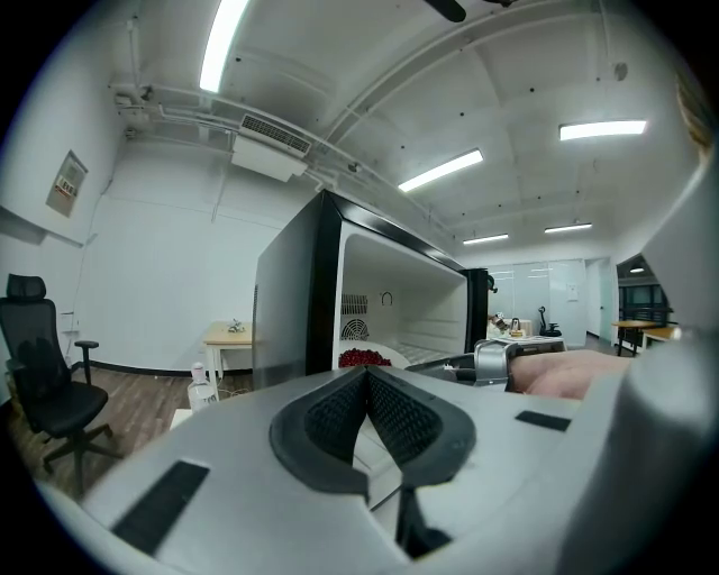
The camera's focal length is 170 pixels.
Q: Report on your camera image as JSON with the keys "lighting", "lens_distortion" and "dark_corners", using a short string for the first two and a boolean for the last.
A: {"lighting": "bright, from ceiling strip lights", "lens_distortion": "strong fisheye", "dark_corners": true}
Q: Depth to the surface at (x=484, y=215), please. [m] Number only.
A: 3.87
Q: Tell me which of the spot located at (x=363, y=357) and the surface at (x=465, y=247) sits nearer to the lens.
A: spot located at (x=363, y=357)
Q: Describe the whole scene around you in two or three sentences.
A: I'm looking past dark gripper jaws into an open, black-edged appliance with a white interior, where a plate or bowl holding something dark red can be seen. Around it is a white-walled room with a dark wood-look floor, a black office chair on the left and tables further back. Part of another gripper-like device and someone's bare arm or hand appear to the right.
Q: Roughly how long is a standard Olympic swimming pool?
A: An Olympic swimming pool is 50 metres long.
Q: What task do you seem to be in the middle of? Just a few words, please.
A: Moving something in or out of a small fridge-like appliance.
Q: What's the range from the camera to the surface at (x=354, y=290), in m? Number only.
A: 0.40
